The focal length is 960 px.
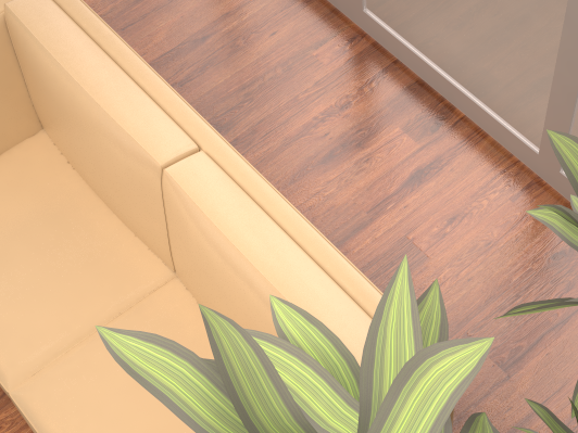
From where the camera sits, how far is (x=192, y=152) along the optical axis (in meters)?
2.59

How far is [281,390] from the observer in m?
0.94

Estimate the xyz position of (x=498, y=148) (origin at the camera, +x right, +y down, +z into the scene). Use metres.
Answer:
(0.75, -0.24, 3.50)

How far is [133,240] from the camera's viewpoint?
116 inches

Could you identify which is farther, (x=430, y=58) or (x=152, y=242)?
(x=430, y=58)

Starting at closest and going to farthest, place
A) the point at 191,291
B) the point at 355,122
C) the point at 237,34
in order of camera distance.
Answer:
the point at 191,291 < the point at 355,122 < the point at 237,34

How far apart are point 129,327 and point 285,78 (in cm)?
139

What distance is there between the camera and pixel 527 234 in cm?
327

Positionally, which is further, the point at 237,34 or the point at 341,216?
the point at 237,34

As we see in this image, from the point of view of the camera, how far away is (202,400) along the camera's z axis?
3.27 ft

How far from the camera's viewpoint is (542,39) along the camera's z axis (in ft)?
9.70

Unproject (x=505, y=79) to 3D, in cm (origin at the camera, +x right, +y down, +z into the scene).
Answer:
(72, -45, 324)

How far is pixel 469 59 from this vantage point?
132 inches

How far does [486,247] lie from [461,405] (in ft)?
1.94

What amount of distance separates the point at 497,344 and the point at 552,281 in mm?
303

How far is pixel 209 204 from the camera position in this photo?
8.04ft

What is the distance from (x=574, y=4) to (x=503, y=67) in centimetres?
49

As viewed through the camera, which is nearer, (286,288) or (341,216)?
(286,288)

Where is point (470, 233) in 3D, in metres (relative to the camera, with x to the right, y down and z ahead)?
(0.63, 0.06, 3.30)

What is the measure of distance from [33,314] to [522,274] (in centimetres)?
157

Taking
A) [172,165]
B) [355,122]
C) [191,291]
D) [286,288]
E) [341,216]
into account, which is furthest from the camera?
[355,122]

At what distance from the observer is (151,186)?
2624mm

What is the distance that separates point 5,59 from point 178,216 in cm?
89
